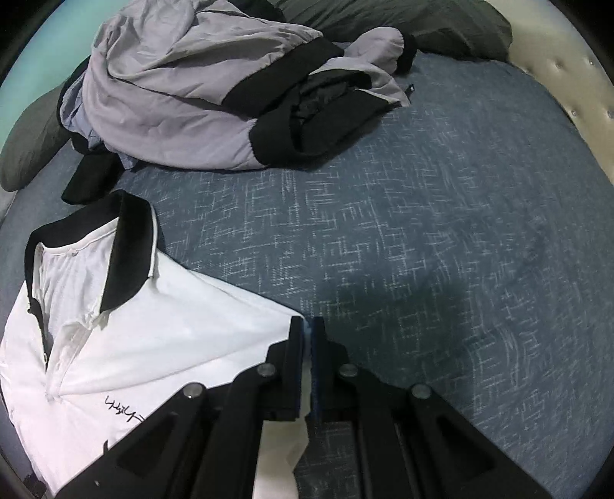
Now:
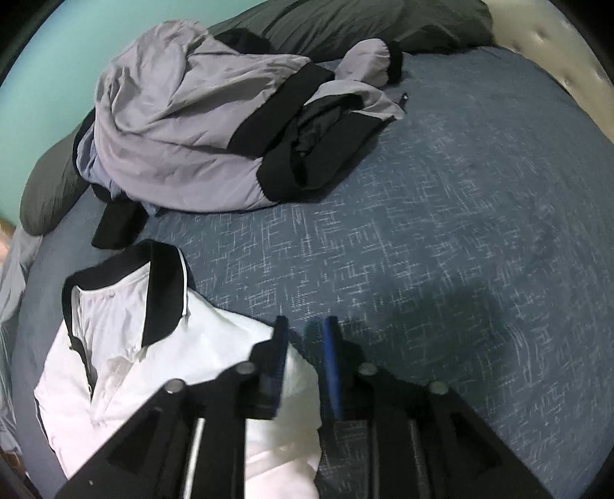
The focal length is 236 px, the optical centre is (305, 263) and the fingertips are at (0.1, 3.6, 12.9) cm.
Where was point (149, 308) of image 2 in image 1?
[112, 269]
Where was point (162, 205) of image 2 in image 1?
[141, 158]
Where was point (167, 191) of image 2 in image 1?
[148, 143]
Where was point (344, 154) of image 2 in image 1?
[345, 128]
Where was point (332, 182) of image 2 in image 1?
[328, 153]
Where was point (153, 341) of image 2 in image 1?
[113, 306]
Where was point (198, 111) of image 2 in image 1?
[197, 63]
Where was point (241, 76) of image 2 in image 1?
[249, 35]
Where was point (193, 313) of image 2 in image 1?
[160, 276]
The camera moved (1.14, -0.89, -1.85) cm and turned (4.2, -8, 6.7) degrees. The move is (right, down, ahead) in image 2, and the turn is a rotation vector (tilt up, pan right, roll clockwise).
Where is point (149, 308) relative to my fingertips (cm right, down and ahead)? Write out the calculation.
In image 1: (112, 269)
Lens distortion: too large to triangulate
Estimated depth ≈ 17.6 cm
Right of the camera ≈ -14.0 cm
Down from the camera ≈ 4.1 cm
Offset = (right, down, depth) - fingertips = (-14.0, 4.1, 17.6) - (0.1, 3.6, 12.9) = (-14.1, 0.5, 4.7) cm
If I closed now, would that point be between the fingertips? no
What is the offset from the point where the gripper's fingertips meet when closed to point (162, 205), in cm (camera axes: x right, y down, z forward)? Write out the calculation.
In image 1: (141, 158)
Lens distortion: too large to triangulate
Estimated depth ≈ 23.7 cm
Right of the camera ≈ -16.9 cm
Down from the camera ≈ -6.8 cm
Offset = (right, down, depth) - fingertips = (-16.9, -6.8, 23.7) - (0.1, 3.6, 12.9) = (-17.0, -10.4, 10.8) cm
If I closed now, would that point be between the fingertips? no
